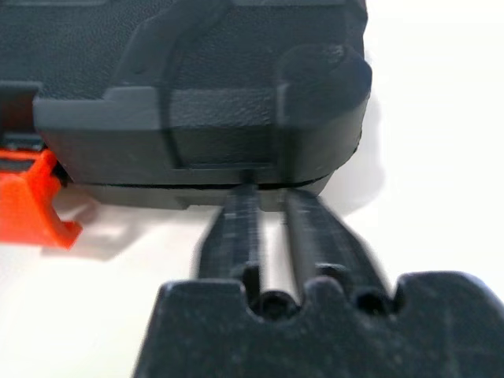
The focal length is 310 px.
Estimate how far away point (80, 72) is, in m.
0.09
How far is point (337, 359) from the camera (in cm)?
4.3
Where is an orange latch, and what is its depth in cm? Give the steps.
Location: (30, 220)
Edges: (40, 152), (40, 244)
Span in the image = 244 - 152 = 92 px
Actual span ≈ 3.1 cm
Depth = focal length * actual span / span in the image = 310 * 3.1 / 92 = 10.4 cm
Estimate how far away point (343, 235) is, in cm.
7.3
